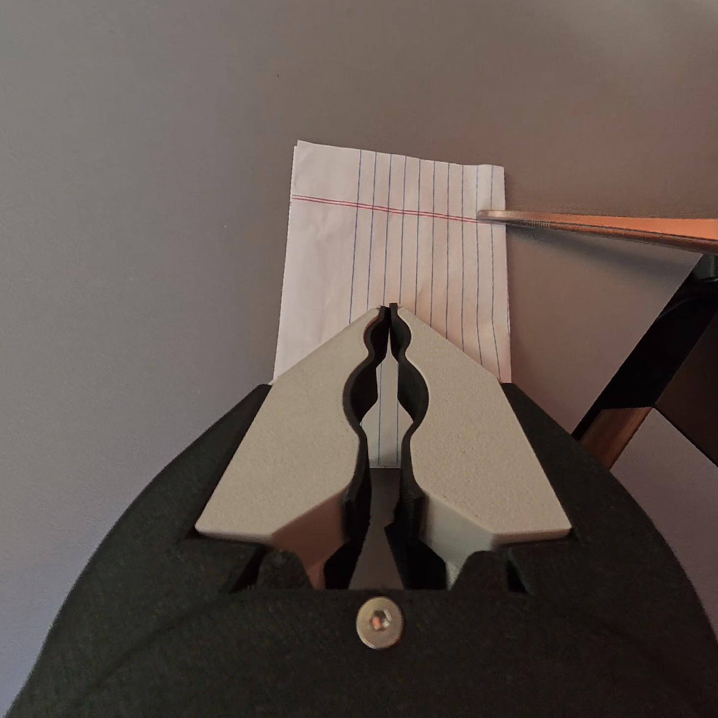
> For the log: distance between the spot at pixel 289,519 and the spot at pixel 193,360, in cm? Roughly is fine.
~10 cm
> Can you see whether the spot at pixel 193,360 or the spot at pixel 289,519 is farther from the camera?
The spot at pixel 193,360
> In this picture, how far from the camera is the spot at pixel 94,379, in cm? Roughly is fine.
~14 cm
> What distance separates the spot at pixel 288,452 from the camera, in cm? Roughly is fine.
~8 cm
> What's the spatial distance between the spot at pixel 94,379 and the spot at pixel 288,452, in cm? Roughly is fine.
~10 cm
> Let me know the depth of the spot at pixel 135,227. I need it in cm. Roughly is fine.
~15 cm
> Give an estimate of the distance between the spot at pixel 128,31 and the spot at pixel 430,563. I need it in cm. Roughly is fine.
~24 cm
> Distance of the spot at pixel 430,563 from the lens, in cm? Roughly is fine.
~14 cm
